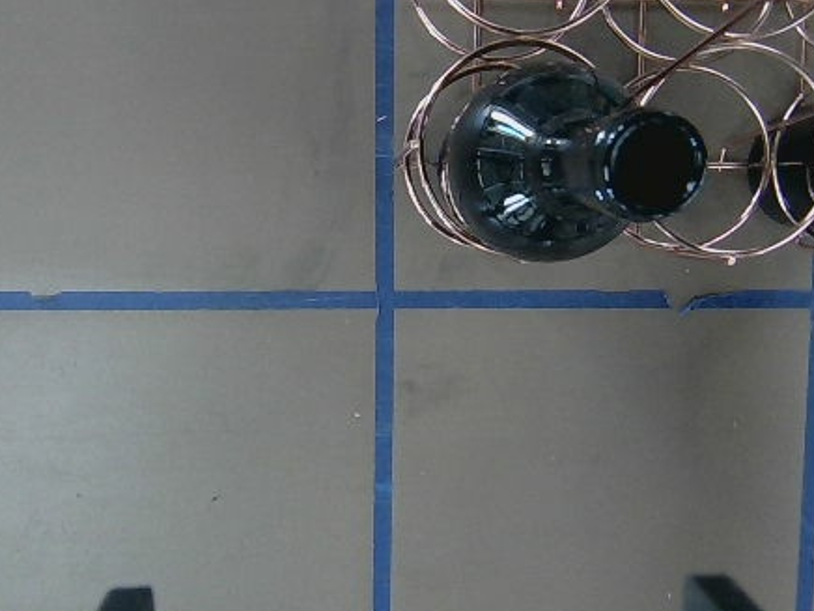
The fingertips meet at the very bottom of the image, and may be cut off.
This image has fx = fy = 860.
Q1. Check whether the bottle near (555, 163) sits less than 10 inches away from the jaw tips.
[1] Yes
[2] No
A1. 1

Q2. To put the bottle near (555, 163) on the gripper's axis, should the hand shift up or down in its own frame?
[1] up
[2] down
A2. 1

